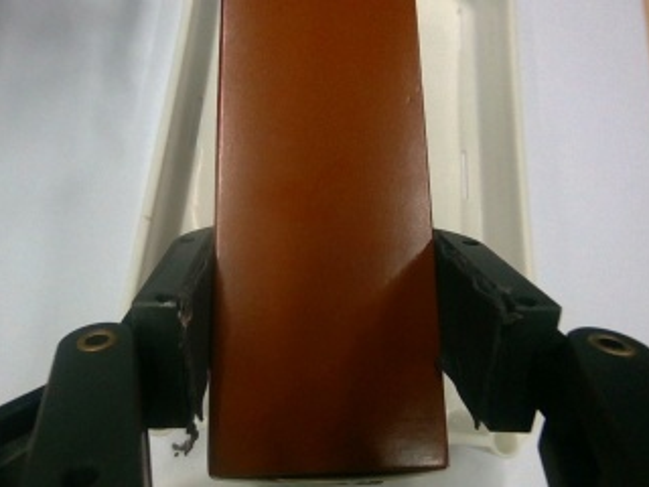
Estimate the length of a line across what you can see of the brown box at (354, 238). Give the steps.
True span: about 4.2 cm
Edge pixels: (218, 238), (430, 238)
Apparent span = 430 - 218 = 212 px
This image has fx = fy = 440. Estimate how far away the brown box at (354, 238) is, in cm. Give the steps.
Distance = focal length * true span / apparent span = 440 * 4.2 / 212 = 8.7 cm
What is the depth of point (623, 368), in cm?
5.9
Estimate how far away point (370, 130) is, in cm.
9.0
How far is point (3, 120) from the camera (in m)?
0.237
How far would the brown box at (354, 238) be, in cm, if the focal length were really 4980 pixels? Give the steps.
Distance = focal length * true span / apparent span = 4980 * 4.2 / 212 = 98.7 cm
